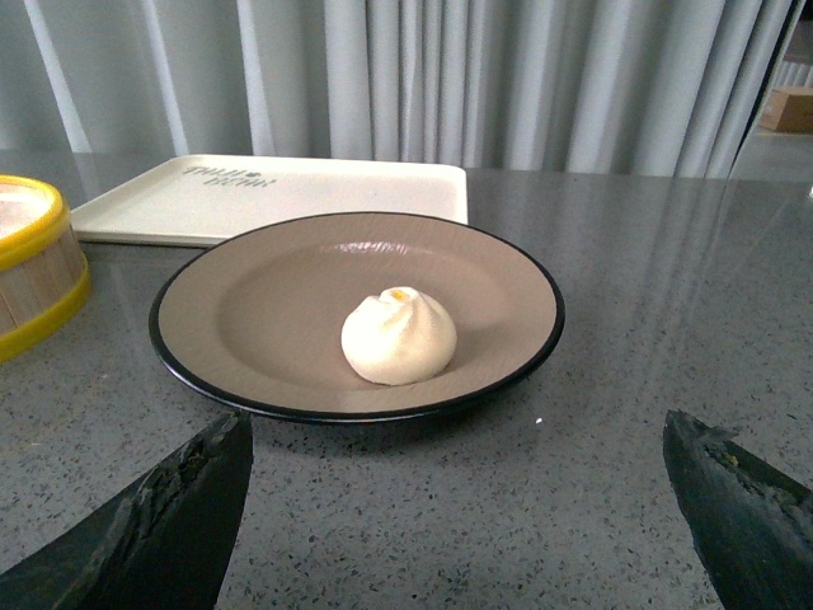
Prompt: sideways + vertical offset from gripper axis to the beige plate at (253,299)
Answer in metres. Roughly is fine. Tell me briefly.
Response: You'd move 0.11 metres to the left and 0.08 metres down.

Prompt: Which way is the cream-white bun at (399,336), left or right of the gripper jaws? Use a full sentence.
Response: Relative to the gripper, the cream-white bun at (399,336) is on the left.

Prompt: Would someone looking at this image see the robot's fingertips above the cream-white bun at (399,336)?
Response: No.

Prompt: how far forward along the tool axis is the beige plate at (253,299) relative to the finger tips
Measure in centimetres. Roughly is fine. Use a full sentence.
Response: Depth-wise, along the approach, the beige plate at (253,299) lies in front of the fingers by 20 centimetres.

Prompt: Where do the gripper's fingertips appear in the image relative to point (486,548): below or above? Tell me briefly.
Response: The gripper's fingertips appear above point (486,548) in the image.

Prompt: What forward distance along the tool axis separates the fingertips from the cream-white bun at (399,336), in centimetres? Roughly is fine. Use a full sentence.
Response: Along the tool axis, the cream-white bun at (399,336) sits beyond the tool tip by 12 centimetres.

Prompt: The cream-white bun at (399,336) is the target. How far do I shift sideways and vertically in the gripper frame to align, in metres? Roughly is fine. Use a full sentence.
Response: Move the gripper 0.01 metres to the left and 0.06 metres down.

